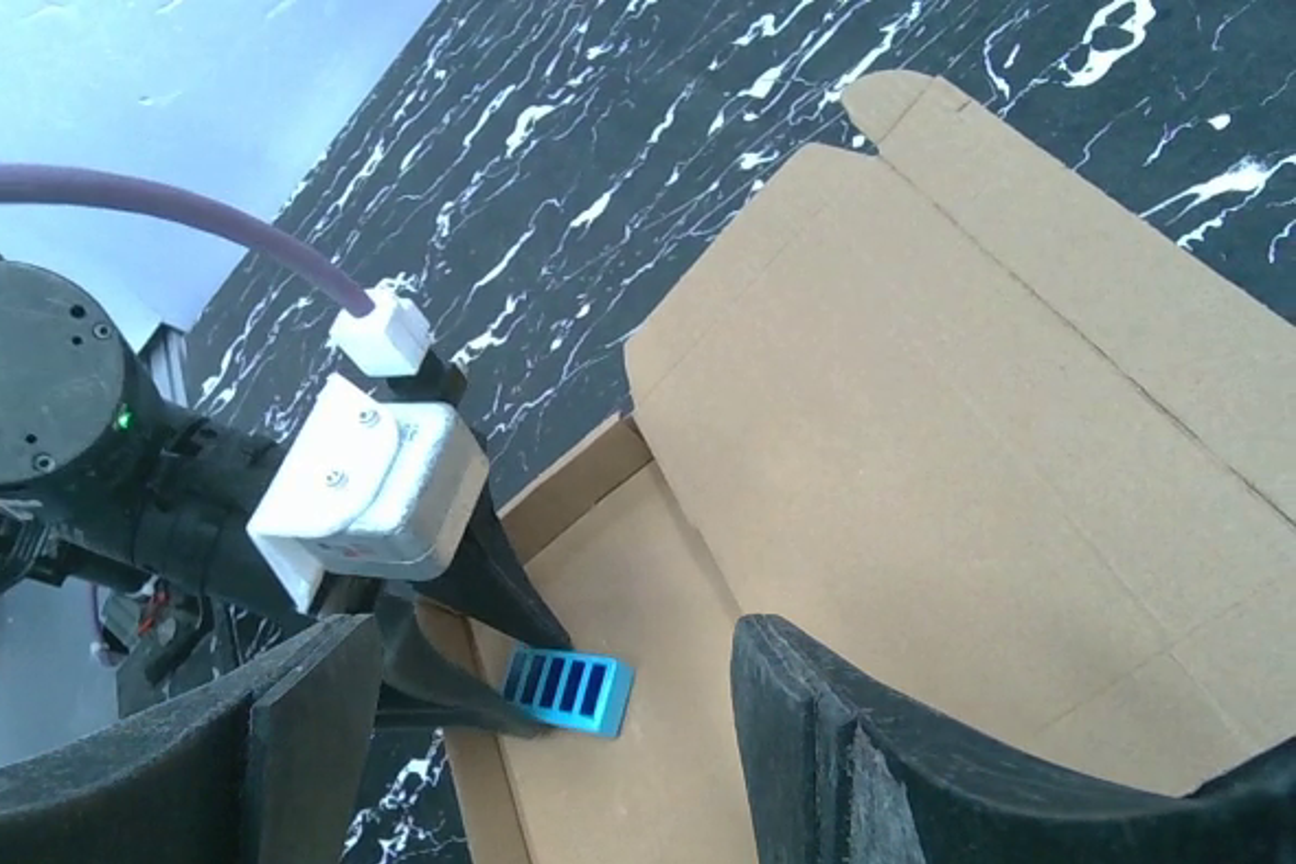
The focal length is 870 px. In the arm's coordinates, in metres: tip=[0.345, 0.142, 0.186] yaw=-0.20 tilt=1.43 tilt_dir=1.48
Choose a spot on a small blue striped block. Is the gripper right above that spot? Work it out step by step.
Small blue striped block: pixel (566, 689)
Going straight down, the gripper lands at: (890, 802)
Error right in the image ≈ -0.117 m
Error up in the image ≈ 0.058 m
Image right, in the arm's axes = (cos(yaw), sin(yaw)) = (cos(-0.20), sin(-0.20)) = (0.980, -0.199)
Image up, in the arm's axes = (-sin(yaw), cos(yaw)) = (0.199, 0.980)
Move = error right × image right + error up × image up = -0.117 × (0.980, -0.199) + 0.058 × (0.199, 0.980) = (-0.103, 0.080) m
New position = tip + move = (0.345, 0.142) + (-0.103, 0.080) = (0.242, 0.222) m
Length of the move = √((-0.103)² + 0.080²) = 0.130 m
Lined up (within 0.02 m)? 0.130 ≥ 0.02, so no
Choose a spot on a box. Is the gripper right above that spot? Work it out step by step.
Box: pixel (957, 426)
Going straight down, the gripper lands at: (890, 802)
Error right in the image ≈ 0.054 m
Error up in the image ≈ 0.091 m
Image right, in the arm's axes = (cos(yaw), sin(yaw)) = (cos(-0.20), sin(-0.20)) = (0.980, -0.199)
Image up, in the arm's axes = (-sin(yaw), cos(yaw)) = (0.199, 0.980)
Move = error right × image right + error up × image up = 0.054 × (0.980, -0.199) + 0.091 × (0.199, 0.980) = (0.071, 0.078) m
New position = tip + move = (0.345, 0.142) + (0.071, 0.078) = (0.416, 0.220) m
Length of the move = √(0.071² + 0.078²) = 0.105 m
Lined up (within 0.02 m)? 0.105 ≥ 0.02, so no
